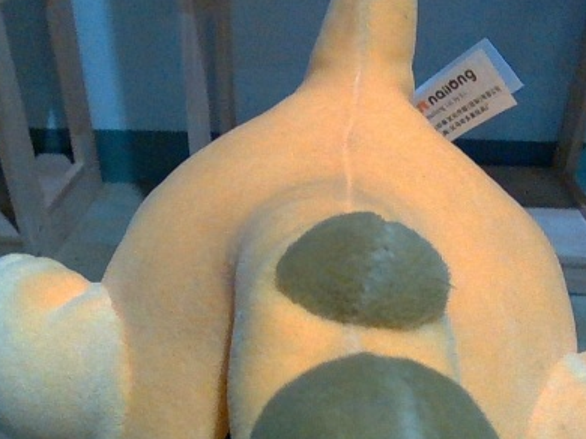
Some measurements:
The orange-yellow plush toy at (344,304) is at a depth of 6.9 centimetres.
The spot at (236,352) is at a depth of 7.5 centimetres.
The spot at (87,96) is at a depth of 118.5 centimetres.
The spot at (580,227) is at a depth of 102.7 centimetres.
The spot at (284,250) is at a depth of 8.0 centimetres.
